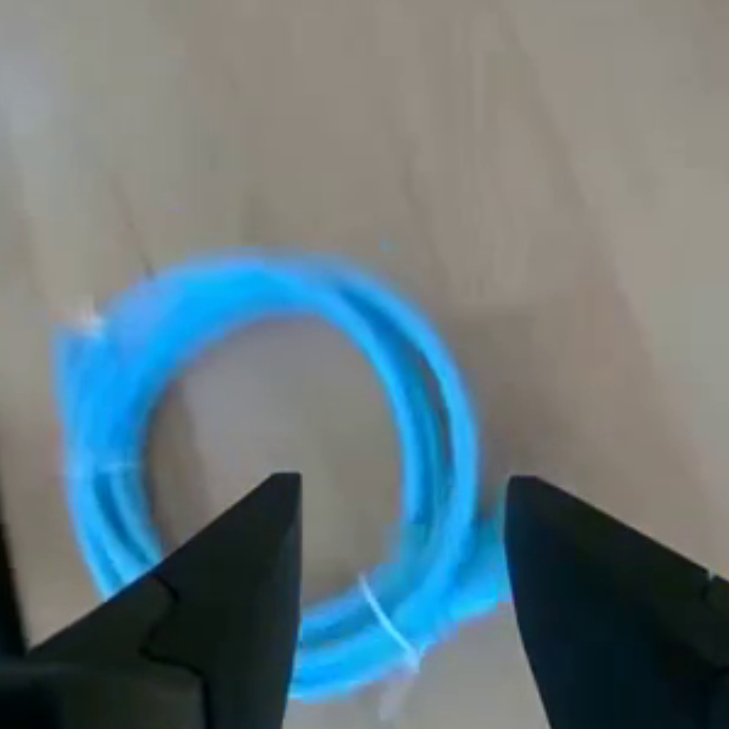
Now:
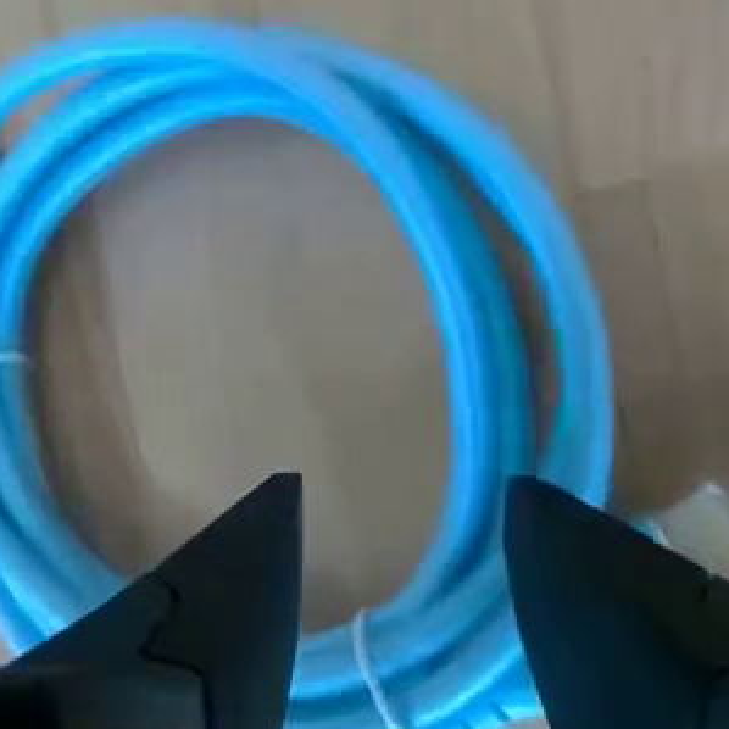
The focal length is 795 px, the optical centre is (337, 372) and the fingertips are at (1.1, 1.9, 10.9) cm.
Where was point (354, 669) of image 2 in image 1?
[367, 593]
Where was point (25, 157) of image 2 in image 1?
[150, 345]
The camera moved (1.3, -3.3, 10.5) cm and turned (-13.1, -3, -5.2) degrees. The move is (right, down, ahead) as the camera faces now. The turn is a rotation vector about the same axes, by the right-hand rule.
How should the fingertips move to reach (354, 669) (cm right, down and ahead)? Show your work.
In image 1: (367, 593)
Lens distortion: small
Without the rotation = (367, 593) rotated by (13.1, 3, 5.2) degrees = (396, 410)
Shift in y = 410 - 669 = -259 px
Pixels from centre = 410 - 372 = 38 px
Depth = (focal length * move down - pixels from centre * move ahead) / shift = (795 * (-3.3) - 38 * 10.5) / (-259) = (-2623.5 - 399) / (-259) = -3022.5 / (-259) = 11.7 cm
Right of the camera = (x - centre x) * depth / focal length = (354 - 337) * 11.7 / 795 = 0.3 cm
Down from the camera = (y - centre y) * depth / focal length = (669 - 372) * 11.7 / 795 = 4.4 cm
From the fingertips = (right, down, depth) - fingertips = (0.3, 4.4, 11.7) - (1.1, 1.9, 10.9) = (-0.8, 2.5, 0.8) cm
Between the fingers? no
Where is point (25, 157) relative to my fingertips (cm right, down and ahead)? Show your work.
In image 1: (150, 345)
Lens distortion: small
Without the rotation = (150, 345) rotated by (13.1, 3, 5.2) degrees = (199, 144)
Shift in x = 199 - 25 = 174 px
Pixels from centre = 199 - 337 = -138 px
Depth = (focal length * move right - pixels from centre * move ahead) / shift = (795 * 1.3 - (-138) * 10.5) / 174 = (1033.5 - (-1449)) / 174 = 2482.5 / 174 = 14.3 cm
Right of the camera = (x - centre x) * depth / focal length = (25 - 337) * 14.3 / 795 = -5.6 cm
Down from the camera = (y - centre y) * depth / focal length = (157 - 372) * 14.3 / 795 = -3.9 cm
From the fingertips = (right, down, depth) - fingertips = (-5.6, -3.9, 14.3) - (1.1, 1.9, 10.9) = (-6.7, -5.8, 3.4) cm
Between the fingers? no
